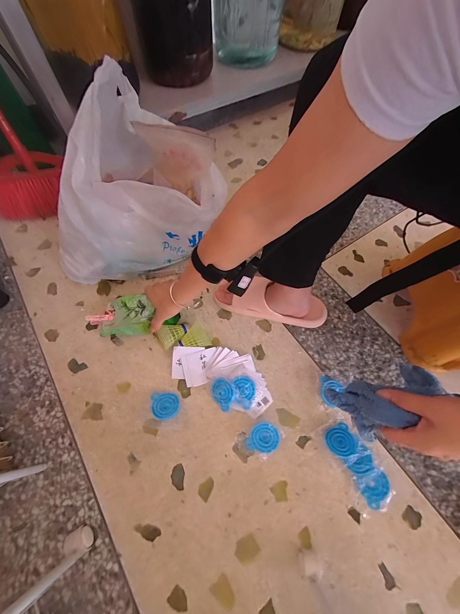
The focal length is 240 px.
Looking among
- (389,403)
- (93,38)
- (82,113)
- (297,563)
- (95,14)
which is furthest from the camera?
(93,38)

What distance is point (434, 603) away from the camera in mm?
393

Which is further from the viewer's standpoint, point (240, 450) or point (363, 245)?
point (363, 245)

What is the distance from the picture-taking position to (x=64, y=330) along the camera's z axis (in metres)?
0.576

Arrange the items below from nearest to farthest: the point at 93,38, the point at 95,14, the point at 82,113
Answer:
1. the point at 82,113
2. the point at 95,14
3. the point at 93,38

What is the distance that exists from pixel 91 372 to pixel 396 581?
2.218 feet

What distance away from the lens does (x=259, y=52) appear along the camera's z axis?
2.908ft

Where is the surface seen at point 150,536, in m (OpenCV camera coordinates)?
(-0.138, 0.397, 0.423)

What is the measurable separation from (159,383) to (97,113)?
1.937 feet

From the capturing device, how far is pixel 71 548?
388mm

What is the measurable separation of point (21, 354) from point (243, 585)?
62.2 cm

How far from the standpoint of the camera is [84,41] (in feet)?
2.063

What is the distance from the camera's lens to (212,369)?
53.5cm

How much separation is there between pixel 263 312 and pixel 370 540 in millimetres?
452

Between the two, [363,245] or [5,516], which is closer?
[5,516]

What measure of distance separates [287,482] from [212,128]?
1172mm

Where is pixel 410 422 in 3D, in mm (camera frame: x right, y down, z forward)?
(212, 136, 287)

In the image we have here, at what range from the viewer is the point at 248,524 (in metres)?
0.432

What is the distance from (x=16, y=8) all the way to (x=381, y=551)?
1140 mm

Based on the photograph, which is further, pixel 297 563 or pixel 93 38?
pixel 93 38

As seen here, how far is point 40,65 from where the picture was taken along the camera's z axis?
509mm

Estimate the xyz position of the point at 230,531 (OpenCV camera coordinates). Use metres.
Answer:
(0.001, 0.393, 0.427)

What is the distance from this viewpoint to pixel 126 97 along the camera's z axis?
1.886ft
